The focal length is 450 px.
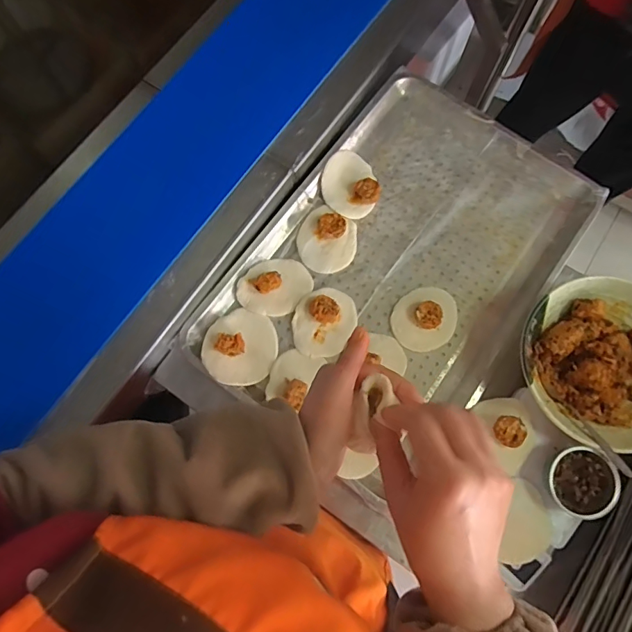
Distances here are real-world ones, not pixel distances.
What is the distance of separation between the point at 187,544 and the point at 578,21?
109.6 centimetres

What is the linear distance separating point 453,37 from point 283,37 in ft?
2.43

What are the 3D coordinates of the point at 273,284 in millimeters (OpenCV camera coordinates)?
(-60, -45, 639)

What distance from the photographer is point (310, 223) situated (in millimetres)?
682

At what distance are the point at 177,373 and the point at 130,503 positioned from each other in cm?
37.3

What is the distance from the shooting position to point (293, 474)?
30.5cm

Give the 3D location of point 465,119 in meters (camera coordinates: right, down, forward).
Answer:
(0.235, -0.309, 0.704)

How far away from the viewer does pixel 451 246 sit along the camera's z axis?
2.249 feet

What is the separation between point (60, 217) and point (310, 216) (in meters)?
0.37

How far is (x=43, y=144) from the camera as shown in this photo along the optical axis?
1.11 meters

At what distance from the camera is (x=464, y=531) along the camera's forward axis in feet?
0.88

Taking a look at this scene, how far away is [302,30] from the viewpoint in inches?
31.21

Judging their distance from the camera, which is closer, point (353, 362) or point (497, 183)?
point (353, 362)

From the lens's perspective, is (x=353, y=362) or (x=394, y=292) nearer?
(x=353, y=362)

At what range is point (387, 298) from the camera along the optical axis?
0.67 m

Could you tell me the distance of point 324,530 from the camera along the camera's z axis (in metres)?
0.45

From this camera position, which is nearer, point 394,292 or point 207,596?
point 207,596

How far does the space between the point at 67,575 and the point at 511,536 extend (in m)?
0.53

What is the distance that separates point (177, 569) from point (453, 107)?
718 millimetres

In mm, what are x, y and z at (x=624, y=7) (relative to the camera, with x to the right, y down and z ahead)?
(421, -422, 614)

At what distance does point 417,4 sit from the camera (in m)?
0.74

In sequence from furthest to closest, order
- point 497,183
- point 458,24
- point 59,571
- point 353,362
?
point 458,24 → point 497,183 → point 353,362 → point 59,571

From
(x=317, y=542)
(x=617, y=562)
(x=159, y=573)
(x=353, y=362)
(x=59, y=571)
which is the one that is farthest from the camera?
(x=617, y=562)
